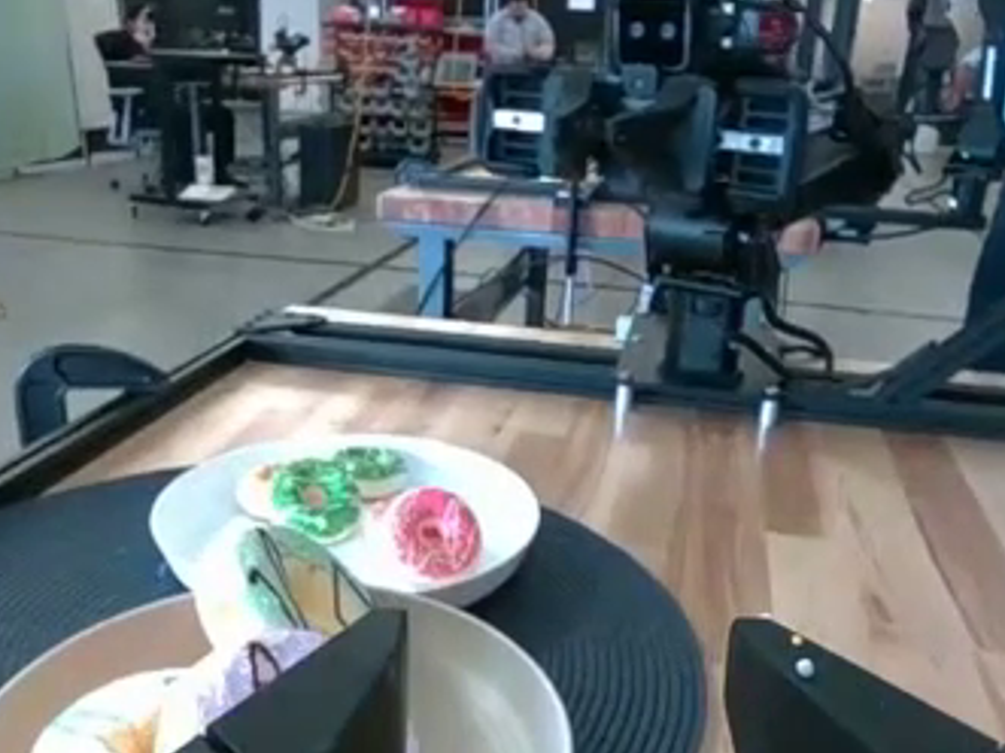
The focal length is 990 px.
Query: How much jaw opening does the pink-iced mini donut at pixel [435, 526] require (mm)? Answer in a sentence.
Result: The span of the pink-iced mini donut at pixel [435, 526] from edge to edge is 40 mm.
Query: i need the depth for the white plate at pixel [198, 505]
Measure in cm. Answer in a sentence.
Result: The white plate at pixel [198, 505] has a depth from the camera of 52.5 cm.
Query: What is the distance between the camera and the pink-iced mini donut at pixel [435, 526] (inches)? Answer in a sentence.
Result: Along the camera's viewing axis, the pink-iced mini donut at pixel [435, 526] is 18.8 in out.
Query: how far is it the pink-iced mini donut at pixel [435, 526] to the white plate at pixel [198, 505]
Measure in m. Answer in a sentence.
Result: The white plate at pixel [198, 505] lies at a distance from the pink-iced mini donut at pixel [435, 526] of about 0.138 m.
